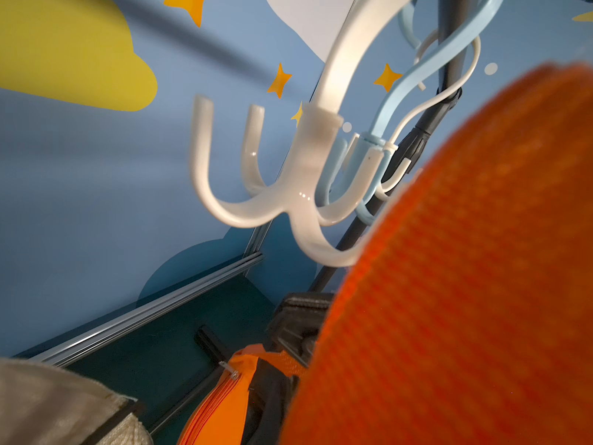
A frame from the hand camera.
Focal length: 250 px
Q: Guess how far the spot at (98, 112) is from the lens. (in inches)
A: 12.1 in.
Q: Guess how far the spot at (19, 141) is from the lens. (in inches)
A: 10.2 in.
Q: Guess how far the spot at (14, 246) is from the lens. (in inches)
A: 12.0 in.
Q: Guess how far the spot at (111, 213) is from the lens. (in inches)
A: 15.5 in.
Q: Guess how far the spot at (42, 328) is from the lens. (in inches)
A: 15.7 in.
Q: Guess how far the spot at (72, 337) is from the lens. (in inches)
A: 17.7 in.
